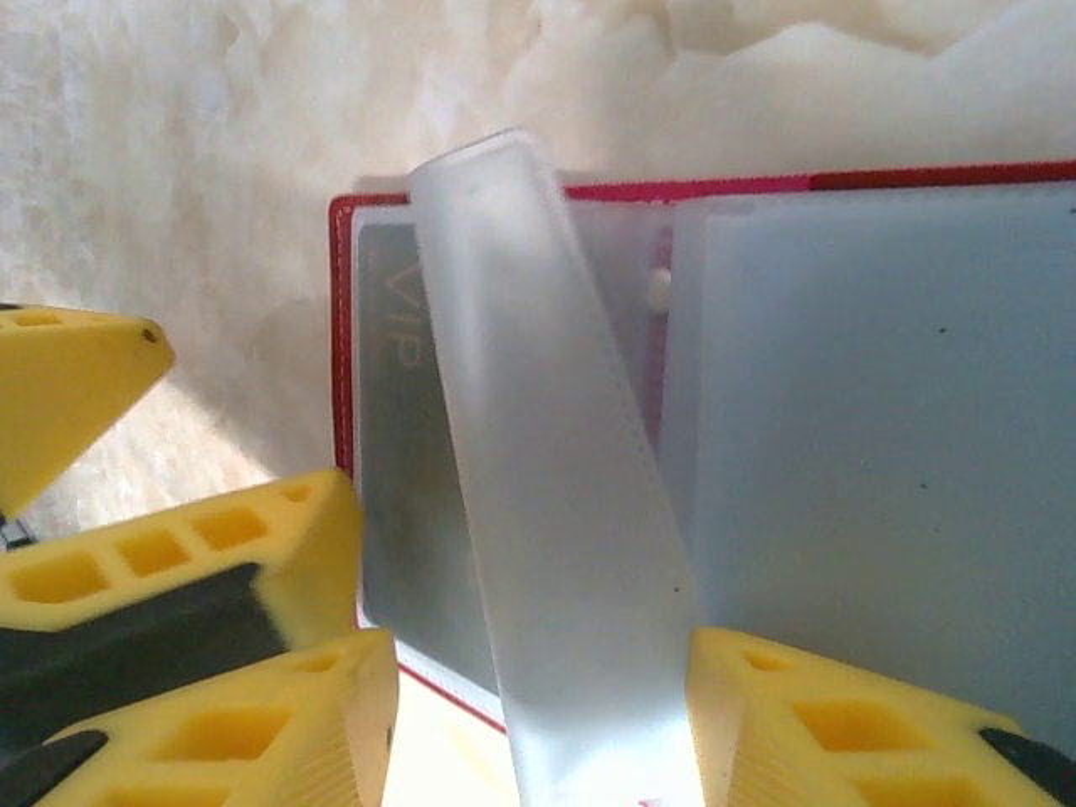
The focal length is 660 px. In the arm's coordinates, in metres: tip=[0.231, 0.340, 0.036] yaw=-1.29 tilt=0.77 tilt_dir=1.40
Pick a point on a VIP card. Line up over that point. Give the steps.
VIP card: at (397, 436)
Going straight down, the gripper lands at: (606, 622)
Error right in the picture ≈ -0.059 m
Error up in the picture ≈ 0.022 m
Picture right, in the arm's axes = (cos(yaw), sin(yaw)) = (cos(-1.29), sin(-1.29)) = (0.277, -0.961)
Picture up, in the arm's axes = (-sin(yaw), cos(yaw)) = (0.961, 0.277)
Move = error right * picture right + error up * picture up = -0.059 * (0.277, -0.961) + 0.022 * (0.961, 0.277) = (0.005, 0.063) m
New position = tip + move = (0.231, 0.340) + (0.005, 0.063) = (0.236, 0.403) m
Length of the move = sqrt(0.005^2 + 0.063^2) = 0.063 m
Lined up to begin with (within 0.02 m)? 0.063 >= 0.02, so no
